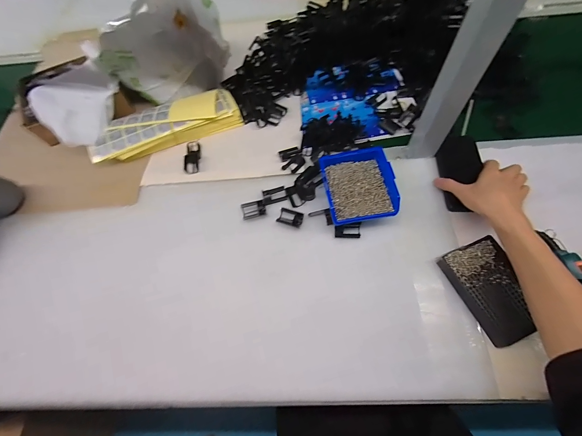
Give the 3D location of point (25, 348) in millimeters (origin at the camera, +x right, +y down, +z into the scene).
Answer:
(-441, 218, 467)

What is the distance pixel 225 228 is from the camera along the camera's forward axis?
50.8 centimetres

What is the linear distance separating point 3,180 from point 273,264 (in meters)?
0.567

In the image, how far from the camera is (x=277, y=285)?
1.536ft

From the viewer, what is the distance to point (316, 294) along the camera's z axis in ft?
1.515

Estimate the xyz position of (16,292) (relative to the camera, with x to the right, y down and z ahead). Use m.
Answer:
(-0.487, 0.132, 0.497)

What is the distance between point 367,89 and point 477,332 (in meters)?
0.539

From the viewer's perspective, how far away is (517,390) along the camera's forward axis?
372mm

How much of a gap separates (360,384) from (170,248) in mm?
380

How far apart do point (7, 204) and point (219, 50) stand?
1.781ft

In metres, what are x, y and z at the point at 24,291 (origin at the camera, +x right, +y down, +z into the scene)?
(-0.472, 0.130, 0.497)

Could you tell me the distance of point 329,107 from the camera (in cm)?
65.9

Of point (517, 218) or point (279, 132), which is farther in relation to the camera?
point (279, 132)

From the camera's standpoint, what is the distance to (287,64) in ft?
2.213

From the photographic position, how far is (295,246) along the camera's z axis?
0.487 metres

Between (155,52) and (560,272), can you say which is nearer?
(560,272)

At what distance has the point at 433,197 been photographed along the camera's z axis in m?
0.518

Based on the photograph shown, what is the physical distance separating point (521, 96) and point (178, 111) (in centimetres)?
76.6

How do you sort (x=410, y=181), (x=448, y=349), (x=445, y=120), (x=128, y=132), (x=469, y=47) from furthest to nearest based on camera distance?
1. (x=128, y=132)
2. (x=410, y=181)
3. (x=445, y=120)
4. (x=448, y=349)
5. (x=469, y=47)

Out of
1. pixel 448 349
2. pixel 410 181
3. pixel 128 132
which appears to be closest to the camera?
pixel 448 349

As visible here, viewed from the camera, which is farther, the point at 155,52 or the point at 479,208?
the point at 155,52

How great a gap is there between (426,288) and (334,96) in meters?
0.474

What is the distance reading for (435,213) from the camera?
0.502 metres
